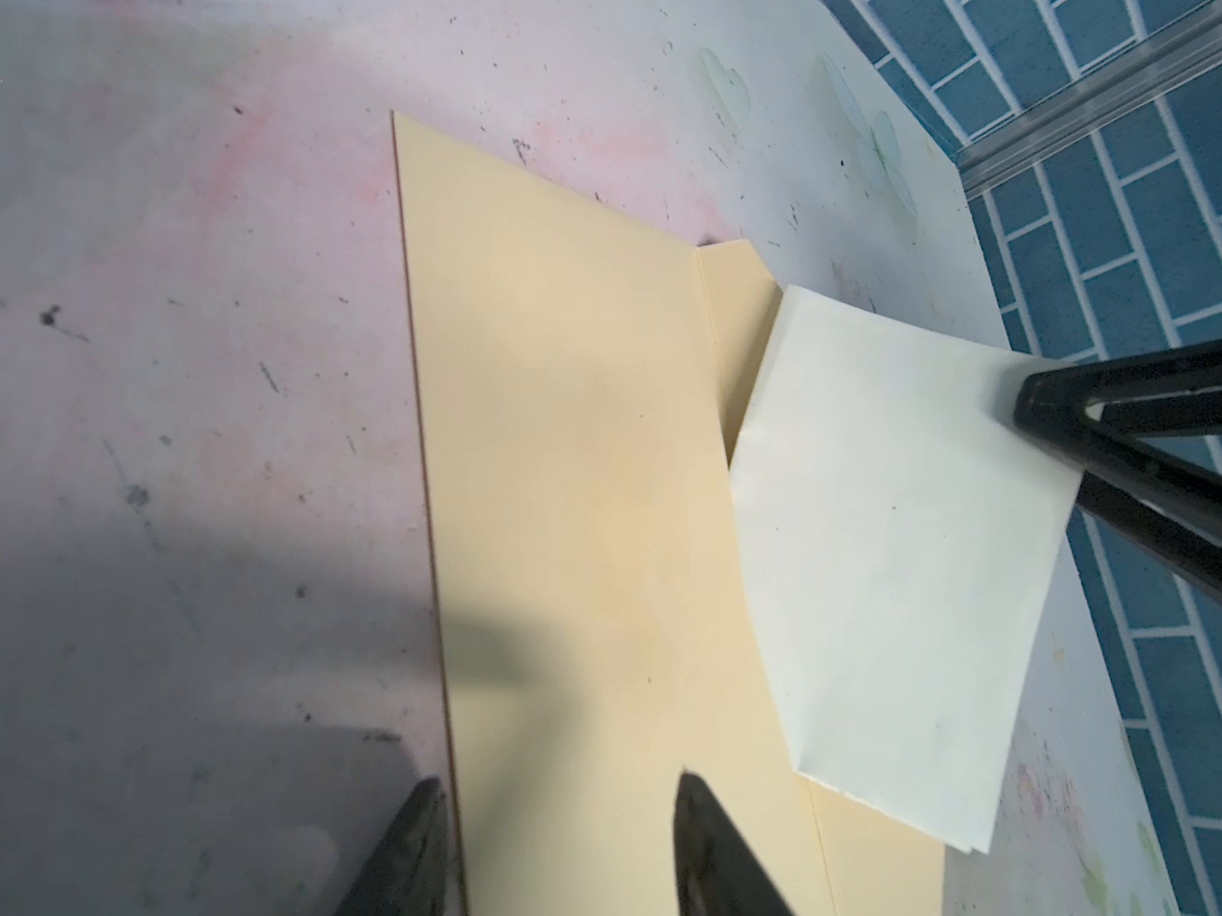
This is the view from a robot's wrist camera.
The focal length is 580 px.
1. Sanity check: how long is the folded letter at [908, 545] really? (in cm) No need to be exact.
Measured end to end, the folded letter at [908, 545] is approximately 13 centimetres.
